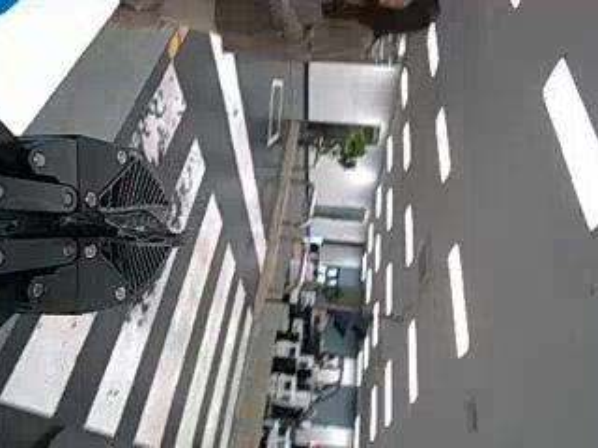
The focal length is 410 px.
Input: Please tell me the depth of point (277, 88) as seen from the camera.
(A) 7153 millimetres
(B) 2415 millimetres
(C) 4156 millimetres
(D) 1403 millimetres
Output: (A) 7153 millimetres
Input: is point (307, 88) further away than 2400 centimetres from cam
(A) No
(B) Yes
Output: (A) No
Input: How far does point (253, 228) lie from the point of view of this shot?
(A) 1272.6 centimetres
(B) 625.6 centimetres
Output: (B) 625.6 centimetres
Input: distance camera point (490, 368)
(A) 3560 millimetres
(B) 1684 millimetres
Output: (A) 3560 millimetres
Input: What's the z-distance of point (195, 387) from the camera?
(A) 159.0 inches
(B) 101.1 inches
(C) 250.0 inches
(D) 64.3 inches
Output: (A) 159.0 inches
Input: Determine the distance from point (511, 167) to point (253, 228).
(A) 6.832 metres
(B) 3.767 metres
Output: (B) 3.767 metres
